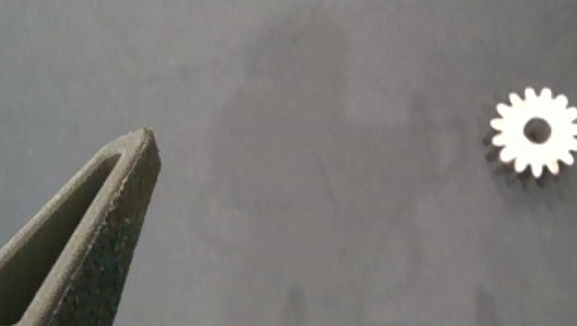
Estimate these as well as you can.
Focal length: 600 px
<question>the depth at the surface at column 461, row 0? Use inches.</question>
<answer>The depth is 14.7 in.</answer>
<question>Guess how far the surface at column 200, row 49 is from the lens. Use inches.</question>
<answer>Depth: 15.3 in.</answer>
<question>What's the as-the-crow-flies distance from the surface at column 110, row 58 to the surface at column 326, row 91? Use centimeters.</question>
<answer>Best guess: 14.2 cm.</answer>
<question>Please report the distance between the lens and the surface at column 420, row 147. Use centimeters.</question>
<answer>It's about 35.4 cm away.</answer>
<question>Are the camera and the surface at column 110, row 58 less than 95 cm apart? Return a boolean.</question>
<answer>True</answer>
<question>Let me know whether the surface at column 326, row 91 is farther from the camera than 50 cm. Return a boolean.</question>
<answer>False</answer>
